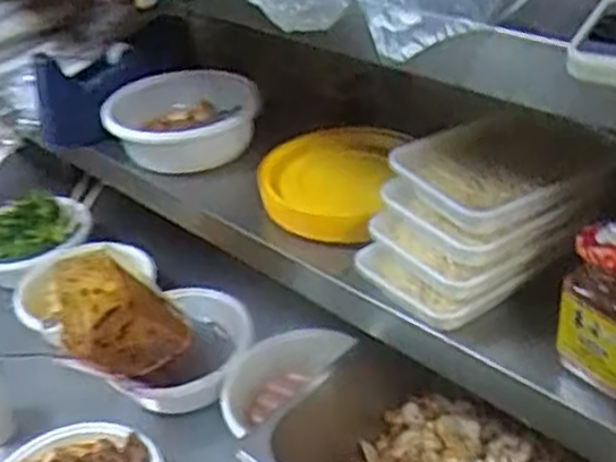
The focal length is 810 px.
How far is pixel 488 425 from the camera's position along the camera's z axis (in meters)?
0.801

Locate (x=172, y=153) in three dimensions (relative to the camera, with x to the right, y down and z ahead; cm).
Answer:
(-14.4, -8.3, 85.9)

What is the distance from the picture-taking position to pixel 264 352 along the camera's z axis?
2.956 ft

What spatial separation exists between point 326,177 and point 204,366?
249 mm

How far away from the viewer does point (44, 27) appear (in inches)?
44.16

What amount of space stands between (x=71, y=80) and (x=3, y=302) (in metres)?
0.342

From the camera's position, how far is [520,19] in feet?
1.518

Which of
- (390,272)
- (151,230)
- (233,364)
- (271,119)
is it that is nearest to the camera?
(390,272)

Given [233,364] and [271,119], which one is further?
[271,119]

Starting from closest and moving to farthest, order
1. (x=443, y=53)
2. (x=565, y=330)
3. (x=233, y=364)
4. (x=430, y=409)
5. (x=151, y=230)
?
(x=443, y=53) → (x=565, y=330) → (x=430, y=409) → (x=233, y=364) → (x=151, y=230)

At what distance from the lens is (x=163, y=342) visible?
87.8 centimetres

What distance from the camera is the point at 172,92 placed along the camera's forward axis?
0.964m

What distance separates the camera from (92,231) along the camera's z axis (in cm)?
117.5

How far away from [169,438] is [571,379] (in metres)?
0.509

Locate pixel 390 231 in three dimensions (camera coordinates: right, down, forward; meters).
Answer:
(0.067, 0.000, 0.655)

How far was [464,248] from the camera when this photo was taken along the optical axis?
58.6 cm

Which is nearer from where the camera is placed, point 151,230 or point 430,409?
point 430,409

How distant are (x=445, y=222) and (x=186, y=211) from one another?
0.419 m

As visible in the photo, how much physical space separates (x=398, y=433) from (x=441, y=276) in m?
0.255

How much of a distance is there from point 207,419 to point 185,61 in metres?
0.415

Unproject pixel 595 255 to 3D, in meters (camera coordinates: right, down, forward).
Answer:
(0.183, 0.016, 0.512)

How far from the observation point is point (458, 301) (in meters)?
0.606

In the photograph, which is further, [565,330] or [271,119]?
[271,119]
